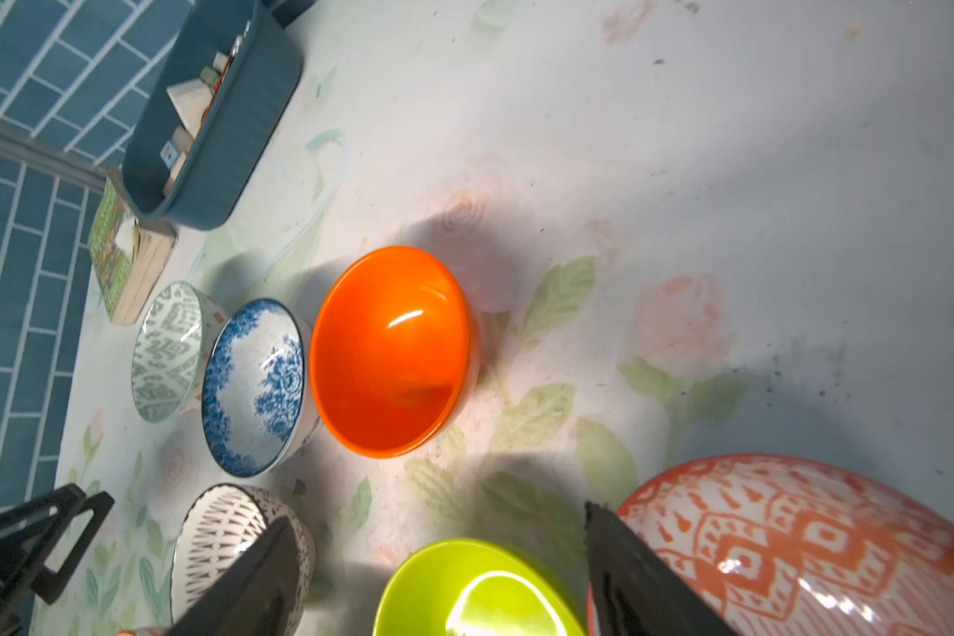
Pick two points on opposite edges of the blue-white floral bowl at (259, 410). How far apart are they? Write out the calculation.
Actual span ≈ 11.9 cm
Edges: (249, 303), (266, 470)
Apparent span = √((266 − 249)² + (470 − 303)²) = 168 px
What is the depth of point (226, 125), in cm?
37.1
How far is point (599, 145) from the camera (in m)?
0.234
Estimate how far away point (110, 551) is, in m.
0.436
